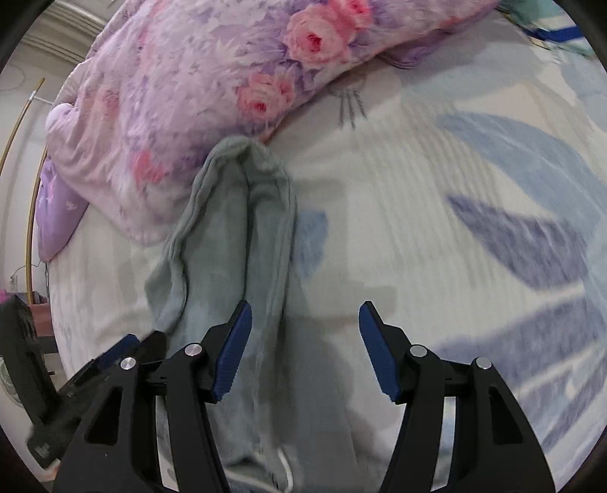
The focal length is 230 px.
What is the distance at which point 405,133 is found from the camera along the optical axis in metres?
0.158

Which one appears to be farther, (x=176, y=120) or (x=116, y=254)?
(x=116, y=254)

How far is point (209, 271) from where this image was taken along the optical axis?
0.174 meters

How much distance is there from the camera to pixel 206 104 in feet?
0.457

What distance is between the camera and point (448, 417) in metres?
0.123

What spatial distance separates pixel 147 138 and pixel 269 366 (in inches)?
8.57

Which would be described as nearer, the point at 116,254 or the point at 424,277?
the point at 424,277

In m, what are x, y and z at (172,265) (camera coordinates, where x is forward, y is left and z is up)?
(0.180, 0.113, -0.015)

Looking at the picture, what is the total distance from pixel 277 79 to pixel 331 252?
13.9 cm

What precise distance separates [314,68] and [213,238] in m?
0.157

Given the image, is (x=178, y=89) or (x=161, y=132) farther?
(x=161, y=132)

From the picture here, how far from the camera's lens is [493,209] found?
0.132 m

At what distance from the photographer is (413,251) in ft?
0.502

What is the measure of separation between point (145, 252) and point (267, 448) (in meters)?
0.265

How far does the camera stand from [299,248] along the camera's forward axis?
0.180m

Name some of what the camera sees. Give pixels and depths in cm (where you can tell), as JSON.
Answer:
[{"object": "sheet", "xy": [474, 190], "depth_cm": 13.8}, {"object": "white drawcord", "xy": [288, 471]}]

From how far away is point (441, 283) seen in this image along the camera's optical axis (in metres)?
0.144

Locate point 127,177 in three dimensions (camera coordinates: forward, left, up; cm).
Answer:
(18.7, 18.6, 7.5)
